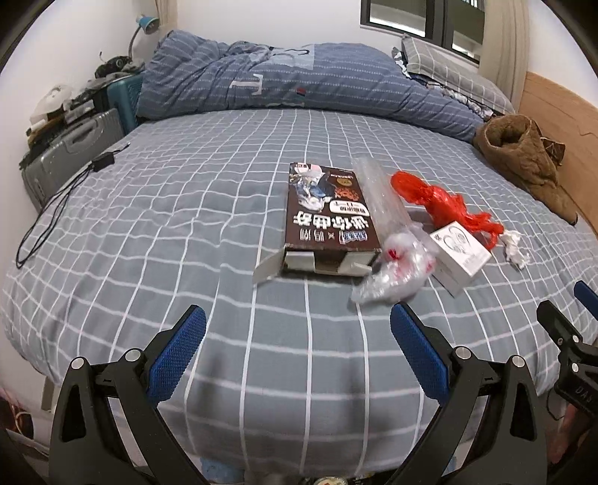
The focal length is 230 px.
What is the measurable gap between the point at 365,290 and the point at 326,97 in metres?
0.77

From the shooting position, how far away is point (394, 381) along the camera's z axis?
152mm

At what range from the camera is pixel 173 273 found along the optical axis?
219 millimetres

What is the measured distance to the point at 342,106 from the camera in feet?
2.42

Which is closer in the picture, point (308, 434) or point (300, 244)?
point (308, 434)

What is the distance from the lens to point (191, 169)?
1.287 ft

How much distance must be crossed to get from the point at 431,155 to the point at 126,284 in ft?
2.37

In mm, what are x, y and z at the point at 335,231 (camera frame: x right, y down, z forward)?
(37, -12, 213)

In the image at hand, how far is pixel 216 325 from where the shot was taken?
0.589 feet

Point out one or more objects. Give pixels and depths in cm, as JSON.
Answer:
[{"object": "flat brown printed carton", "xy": [329, 213], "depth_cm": 23.0}]

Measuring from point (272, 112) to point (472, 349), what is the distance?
0.85 m

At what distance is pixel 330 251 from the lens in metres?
0.20

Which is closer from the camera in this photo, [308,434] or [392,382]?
[308,434]

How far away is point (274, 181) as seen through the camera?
0.35m

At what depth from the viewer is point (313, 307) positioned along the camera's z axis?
205 millimetres

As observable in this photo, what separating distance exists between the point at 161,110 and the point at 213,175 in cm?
65.1

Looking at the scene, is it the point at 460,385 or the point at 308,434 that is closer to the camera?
the point at 460,385

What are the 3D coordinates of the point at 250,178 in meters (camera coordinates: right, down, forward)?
(-0.076, -0.109, 0.361)
